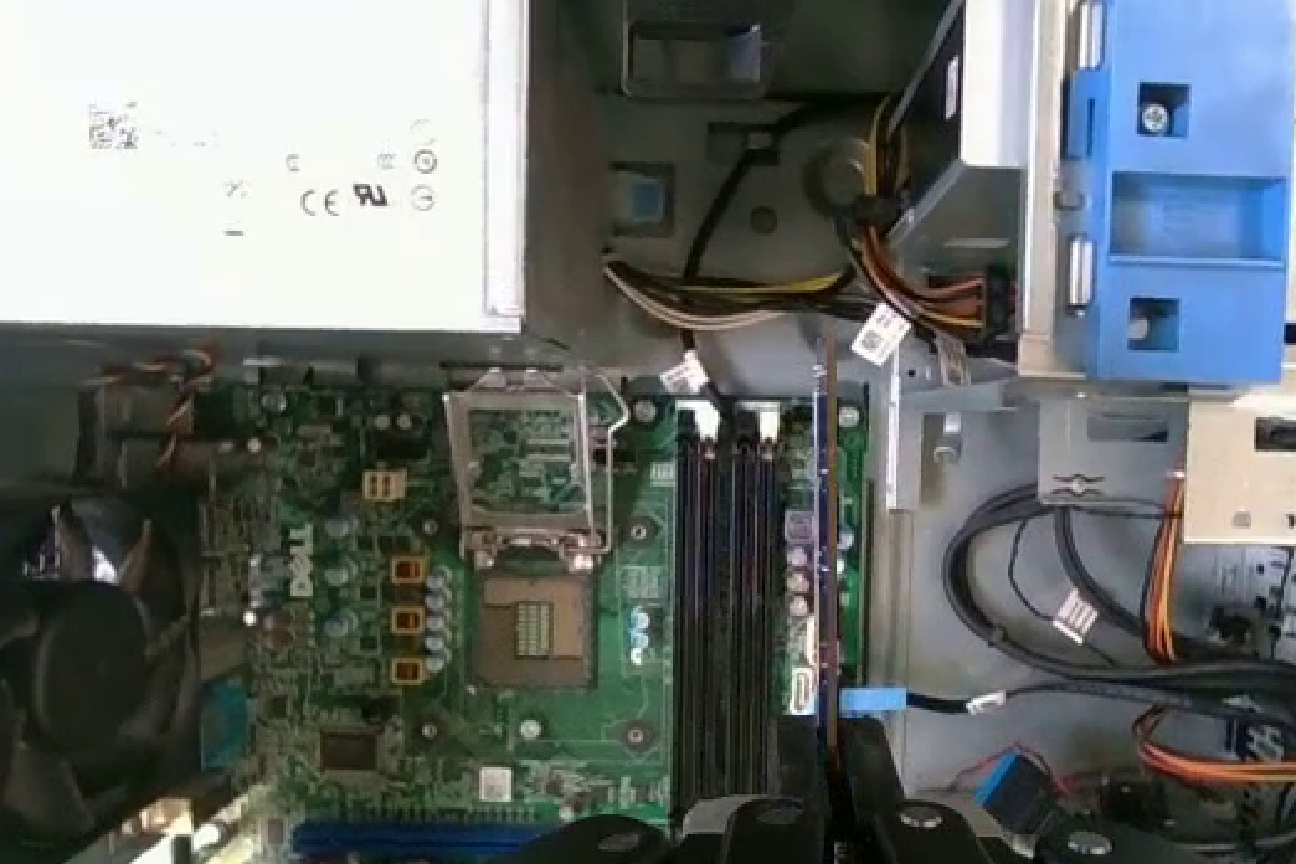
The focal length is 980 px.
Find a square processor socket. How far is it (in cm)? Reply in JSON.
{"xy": [535, 624], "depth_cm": 35.5}
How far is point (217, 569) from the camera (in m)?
0.352
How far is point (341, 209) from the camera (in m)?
0.205
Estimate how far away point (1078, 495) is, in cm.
31.4
